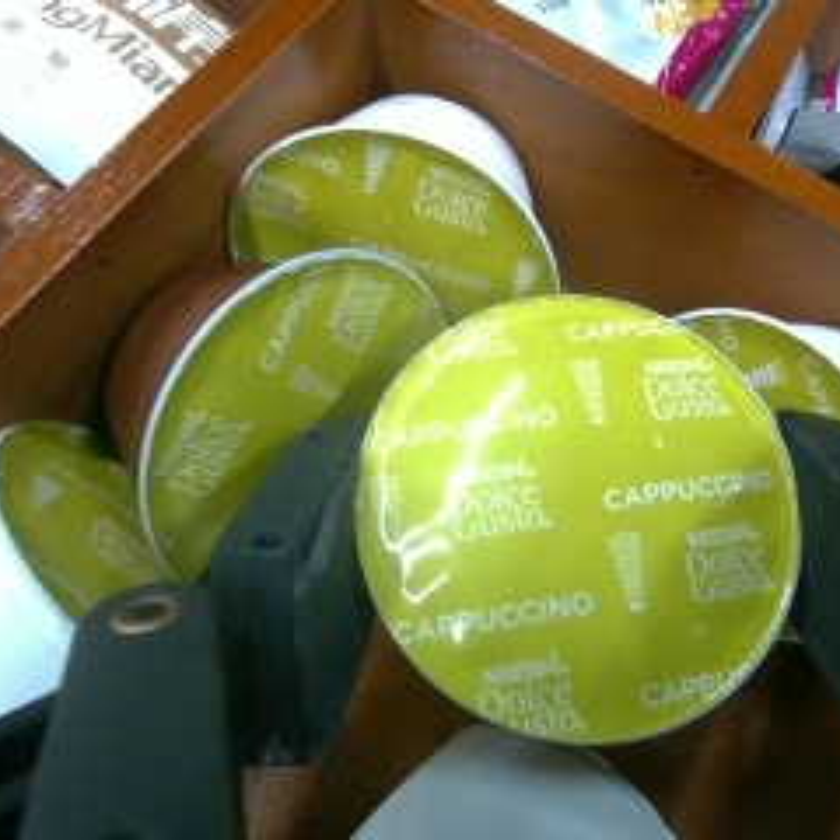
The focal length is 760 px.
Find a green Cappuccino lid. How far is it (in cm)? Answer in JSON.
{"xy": [295, 355], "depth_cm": 9.8}
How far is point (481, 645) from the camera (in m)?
0.078
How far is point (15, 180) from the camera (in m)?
0.094
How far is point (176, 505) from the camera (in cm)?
9.1
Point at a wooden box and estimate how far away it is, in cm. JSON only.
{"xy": [687, 218], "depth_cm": 12.5}
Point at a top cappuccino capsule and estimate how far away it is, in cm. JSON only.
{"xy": [393, 183], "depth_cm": 10.8}
